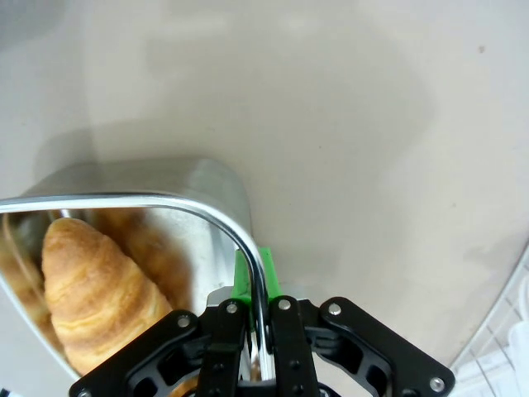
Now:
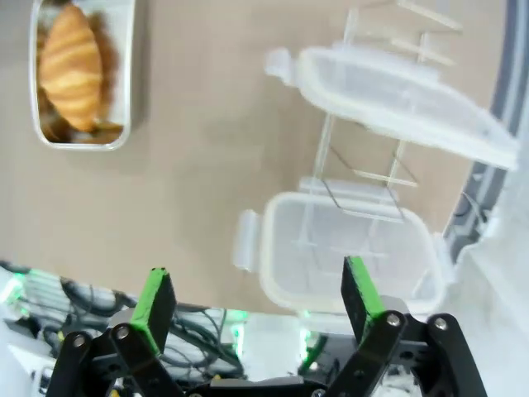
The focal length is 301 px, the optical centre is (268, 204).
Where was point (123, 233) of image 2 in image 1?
out of view
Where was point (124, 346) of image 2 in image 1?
on the gripper
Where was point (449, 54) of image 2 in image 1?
out of view
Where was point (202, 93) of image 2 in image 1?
hidden
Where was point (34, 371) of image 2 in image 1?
out of view
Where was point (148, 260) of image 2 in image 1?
out of view
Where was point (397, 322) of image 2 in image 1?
on the gripper
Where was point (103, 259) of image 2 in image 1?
out of view
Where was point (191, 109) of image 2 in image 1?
hidden
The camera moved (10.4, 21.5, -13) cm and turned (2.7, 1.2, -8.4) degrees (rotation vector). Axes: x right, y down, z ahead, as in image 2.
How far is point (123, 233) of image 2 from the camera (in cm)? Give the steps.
Match in image 1: out of view, so can't triangulate
Estimated depth ≈ 38.0 cm
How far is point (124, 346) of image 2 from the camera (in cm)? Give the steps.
Match in image 1: it moves with the camera, so can't triangulate
Estimated depth ≈ 8.1 cm
